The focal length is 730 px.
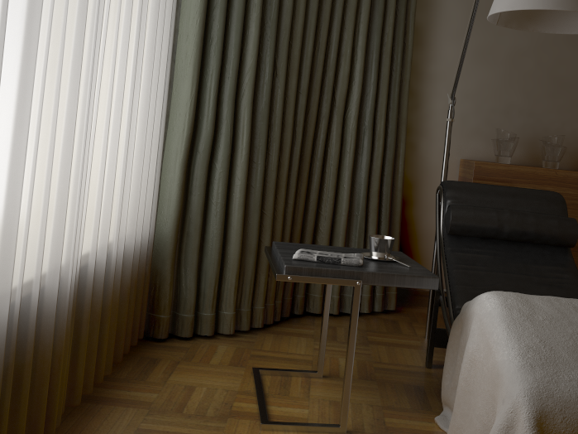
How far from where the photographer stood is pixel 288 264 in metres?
2.39

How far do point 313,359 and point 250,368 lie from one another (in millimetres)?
319

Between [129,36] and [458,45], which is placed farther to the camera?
[458,45]

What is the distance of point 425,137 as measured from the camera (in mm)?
4289

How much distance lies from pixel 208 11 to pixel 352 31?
90 centimetres

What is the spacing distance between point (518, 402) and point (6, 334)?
4.05ft

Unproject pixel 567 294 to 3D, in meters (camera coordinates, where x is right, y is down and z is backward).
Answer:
(1.13, 0.31, -2.96)

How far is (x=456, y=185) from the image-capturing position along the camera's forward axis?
3345 mm

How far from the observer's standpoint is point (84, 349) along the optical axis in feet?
7.70

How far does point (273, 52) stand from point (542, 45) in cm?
183

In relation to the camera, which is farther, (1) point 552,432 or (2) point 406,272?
(2) point 406,272

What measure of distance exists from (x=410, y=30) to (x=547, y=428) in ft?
8.78

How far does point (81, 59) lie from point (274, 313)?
2.02m

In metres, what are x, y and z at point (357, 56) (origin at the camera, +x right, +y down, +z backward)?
(0.36, -0.84, -3.78)

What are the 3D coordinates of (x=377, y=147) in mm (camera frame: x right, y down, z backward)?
(481, -374, -3937)

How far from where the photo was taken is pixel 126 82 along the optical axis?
246 cm

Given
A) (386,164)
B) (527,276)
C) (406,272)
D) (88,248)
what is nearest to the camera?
(88,248)

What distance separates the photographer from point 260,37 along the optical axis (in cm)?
331

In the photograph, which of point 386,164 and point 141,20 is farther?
point 386,164

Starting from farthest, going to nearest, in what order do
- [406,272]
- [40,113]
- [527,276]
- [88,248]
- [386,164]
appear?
[386,164] > [527,276] > [406,272] > [88,248] > [40,113]

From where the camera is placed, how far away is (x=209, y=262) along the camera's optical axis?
3.28m

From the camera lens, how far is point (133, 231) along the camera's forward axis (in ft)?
8.99

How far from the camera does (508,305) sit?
7.19 ft
